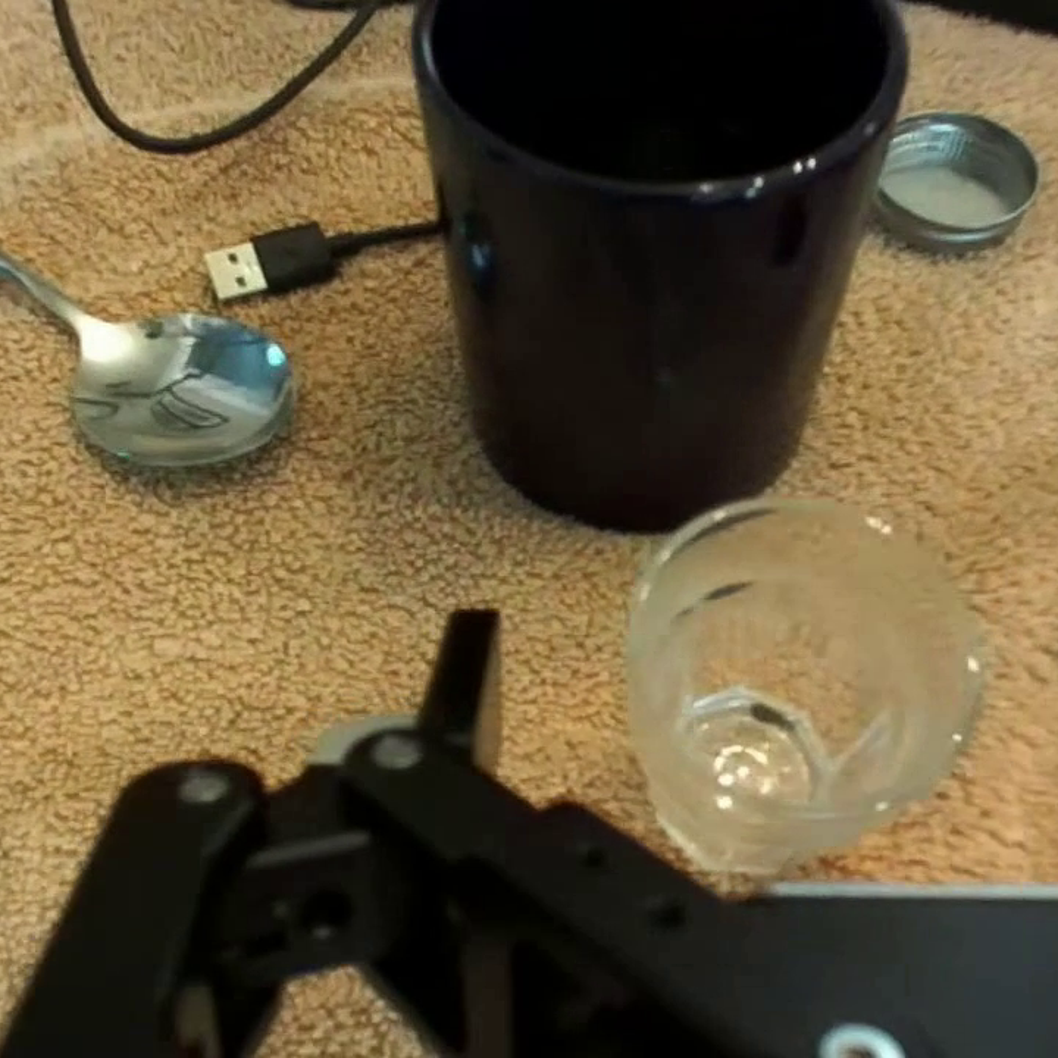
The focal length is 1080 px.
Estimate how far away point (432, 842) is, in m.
0.10
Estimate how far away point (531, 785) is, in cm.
20.7
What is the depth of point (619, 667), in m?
0.22
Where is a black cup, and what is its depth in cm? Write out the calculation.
Pixel: (650, 338)
Edges: (448, 265), (854, 265)
Size in the image = 854 - 448 = 406 px
Real size ≈ 7.3 cm
Distance from the camera = focal length · real size / size in the image = 1080 · 7.3 / 406 = 19.4 cm
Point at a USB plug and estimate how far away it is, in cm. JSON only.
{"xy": [268, 265], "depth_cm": 26.8}
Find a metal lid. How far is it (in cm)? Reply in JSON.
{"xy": [957, 182], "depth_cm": 28.8}
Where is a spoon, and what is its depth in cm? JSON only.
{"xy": [180, 388], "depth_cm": 23.3}
